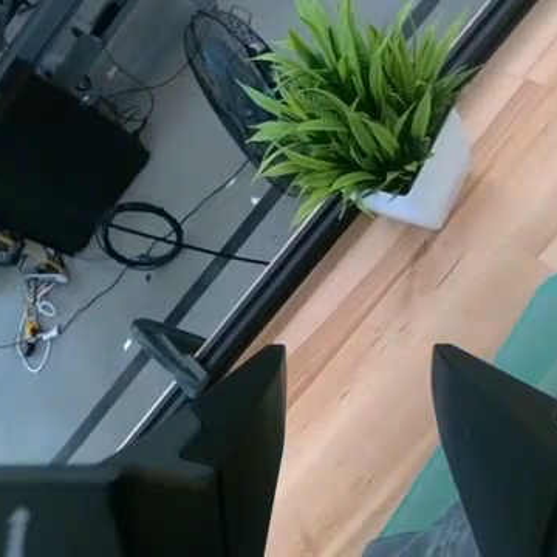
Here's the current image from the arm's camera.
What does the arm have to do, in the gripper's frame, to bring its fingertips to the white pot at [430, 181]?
Right: 5.9 cm; up: 0.9 cm; forward: 21.5 cm.
